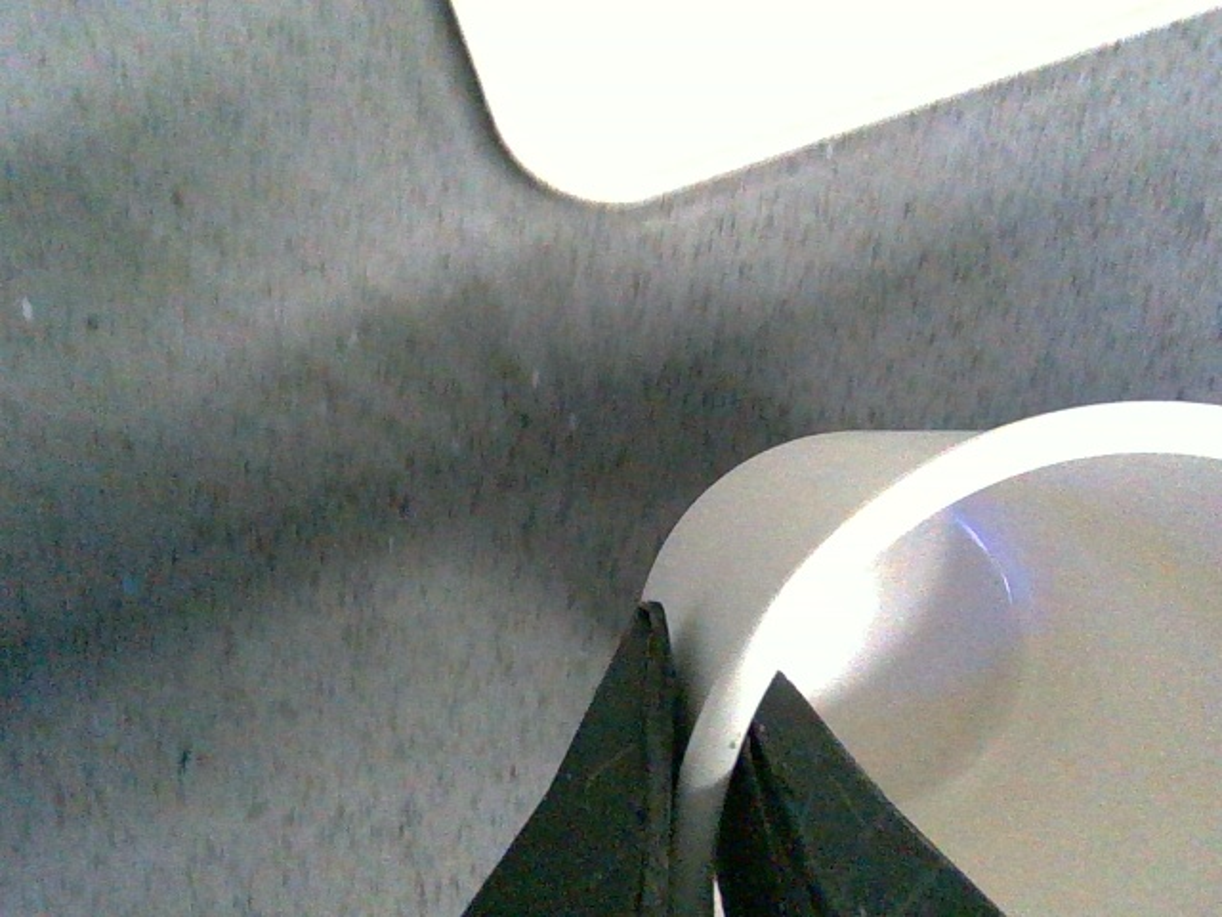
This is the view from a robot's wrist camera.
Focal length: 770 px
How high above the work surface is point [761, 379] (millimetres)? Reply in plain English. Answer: Its height is 0 mm.
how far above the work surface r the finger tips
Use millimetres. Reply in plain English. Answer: The drop is 95 mm.
